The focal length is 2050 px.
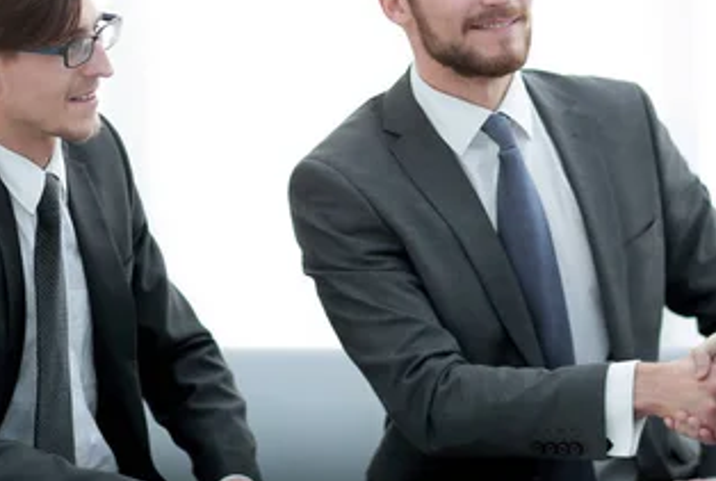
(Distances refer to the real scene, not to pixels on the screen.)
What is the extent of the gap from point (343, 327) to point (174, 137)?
245cm

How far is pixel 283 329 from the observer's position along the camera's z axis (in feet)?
18.8

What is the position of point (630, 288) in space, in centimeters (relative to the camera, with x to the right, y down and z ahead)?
(46, 8, 343)

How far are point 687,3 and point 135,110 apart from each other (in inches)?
61.7

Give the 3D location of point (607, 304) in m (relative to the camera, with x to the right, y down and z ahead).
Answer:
(0.42, 0.11, 3.39)

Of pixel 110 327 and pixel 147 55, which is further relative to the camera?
pixel 147 55

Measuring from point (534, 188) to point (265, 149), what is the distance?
7.80ft

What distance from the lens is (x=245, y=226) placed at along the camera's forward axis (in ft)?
18.9

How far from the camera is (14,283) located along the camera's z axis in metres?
3.31

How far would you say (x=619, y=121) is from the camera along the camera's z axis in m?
3.56

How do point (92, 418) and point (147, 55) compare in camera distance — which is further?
point (147, 55)

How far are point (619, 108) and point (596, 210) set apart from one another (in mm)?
237

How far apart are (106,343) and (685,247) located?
101cm

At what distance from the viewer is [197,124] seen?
5.78 metres

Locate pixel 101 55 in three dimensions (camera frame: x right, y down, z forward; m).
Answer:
(-0.43, -0.31, 3.44)

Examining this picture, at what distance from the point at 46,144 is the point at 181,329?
1.38 ft

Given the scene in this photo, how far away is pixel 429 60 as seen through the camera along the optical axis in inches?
140

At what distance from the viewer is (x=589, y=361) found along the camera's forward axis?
3.41 metres

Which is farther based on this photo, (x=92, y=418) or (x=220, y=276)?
(x=220, y=276)

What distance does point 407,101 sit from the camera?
3538 mm

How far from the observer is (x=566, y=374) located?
10.4 ft
